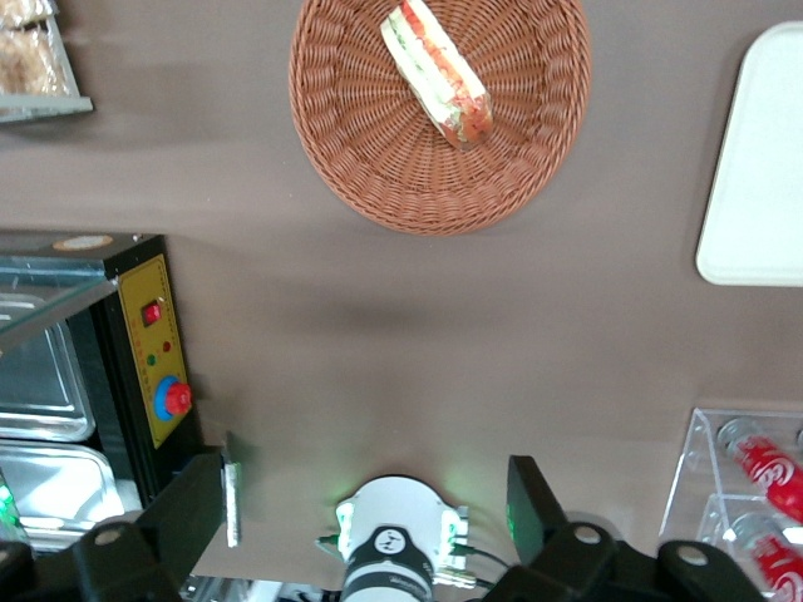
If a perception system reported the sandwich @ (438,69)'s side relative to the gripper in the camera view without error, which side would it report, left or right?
Right
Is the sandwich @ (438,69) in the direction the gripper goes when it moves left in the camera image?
No
